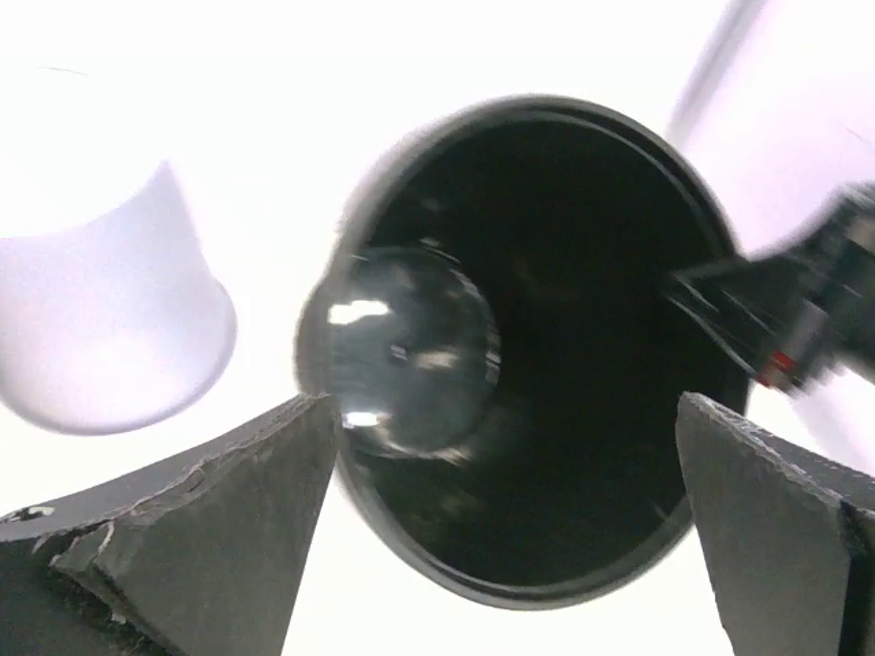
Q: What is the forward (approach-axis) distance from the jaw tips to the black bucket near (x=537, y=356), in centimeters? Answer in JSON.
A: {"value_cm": 19.5}
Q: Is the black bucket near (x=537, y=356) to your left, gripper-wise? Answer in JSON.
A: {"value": false}
